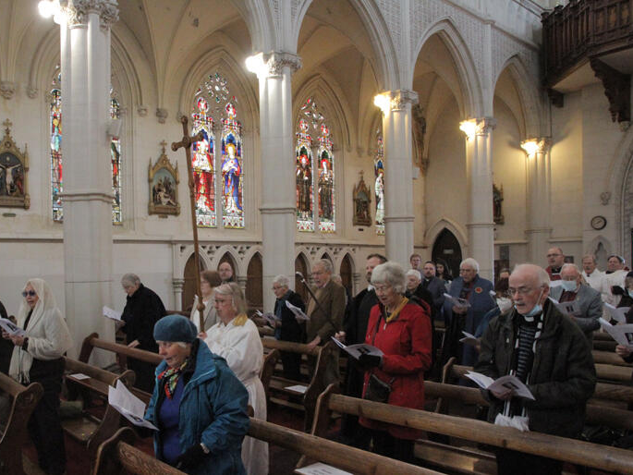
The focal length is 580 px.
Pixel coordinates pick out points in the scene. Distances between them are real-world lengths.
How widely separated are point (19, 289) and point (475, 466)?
9.50 m

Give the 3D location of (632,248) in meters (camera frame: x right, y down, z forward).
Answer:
(8.45, 0.28, 15.59)

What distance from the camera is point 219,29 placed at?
13.9 meters

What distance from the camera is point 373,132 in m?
18.6

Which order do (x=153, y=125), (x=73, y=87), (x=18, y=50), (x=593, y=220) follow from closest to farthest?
(x=73, y=87) < (x=18, y=50) < (x=153, y=125) < (x=593, y=220)

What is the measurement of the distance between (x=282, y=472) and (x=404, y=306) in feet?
6.10

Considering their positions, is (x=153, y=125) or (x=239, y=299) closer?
(x=239, y=299)

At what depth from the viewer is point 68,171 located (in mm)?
7456

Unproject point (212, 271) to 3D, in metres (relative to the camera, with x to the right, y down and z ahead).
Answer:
(-0.96, 0.31, 5.26)

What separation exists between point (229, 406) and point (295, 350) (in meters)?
3.05

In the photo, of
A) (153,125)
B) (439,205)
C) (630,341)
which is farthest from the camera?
(439,205)

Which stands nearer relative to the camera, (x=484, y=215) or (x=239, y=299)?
(x=239, y=299)

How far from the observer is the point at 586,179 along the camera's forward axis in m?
16.3

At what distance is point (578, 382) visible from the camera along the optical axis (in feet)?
8.84

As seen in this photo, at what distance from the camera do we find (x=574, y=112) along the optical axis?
17.4 m

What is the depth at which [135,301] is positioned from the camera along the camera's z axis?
21.3 feet

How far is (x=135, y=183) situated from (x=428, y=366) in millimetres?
10530

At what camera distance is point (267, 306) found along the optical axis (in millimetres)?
10047

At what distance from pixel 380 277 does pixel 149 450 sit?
2775mm

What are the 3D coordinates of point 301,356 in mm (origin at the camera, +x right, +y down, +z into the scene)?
(-181, 1448, 7029)

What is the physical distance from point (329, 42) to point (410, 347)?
13.3 m

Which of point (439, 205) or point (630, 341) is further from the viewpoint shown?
point (439, 205)

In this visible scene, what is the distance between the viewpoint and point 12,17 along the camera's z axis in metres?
10.9
